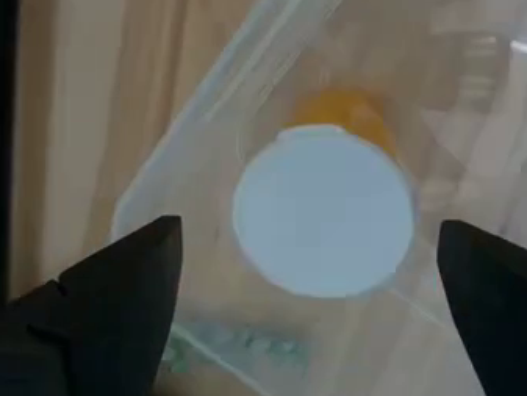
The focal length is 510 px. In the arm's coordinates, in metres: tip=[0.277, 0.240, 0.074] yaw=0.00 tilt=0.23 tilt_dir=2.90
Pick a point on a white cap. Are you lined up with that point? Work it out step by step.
White cap: pixel (321, 199)
Where the gripper would land: (327, 227)
Offset right in the image ≈ -0.002 m
Offset up in the image ≈ 0.007 m
Image right, in the arm's axes = (cos(yaw), sin(yaw)) = (cos(0.00), sin(0.00)) = (1.000, 0.000)
Image up, in the arm's axes = (-sin(yaw), cos(yaw)) = (0.000, 1.000)
Move = offset right * image right + offset up * image up = -0.002 * (1.000, 0.000) + 0.007 * (0.000, 1.000) = (-0.002, 0.007) m
Goal = tip + move = (0.277, 0.240) + (-0.002, 0.007) = (0.275, 0.247) m
Length of the move = sqrt((-0.002)^2 + 0.007^2) = 0.007 m
Lined up (within 0.02 m)? 0.007 < 0.02, so yes
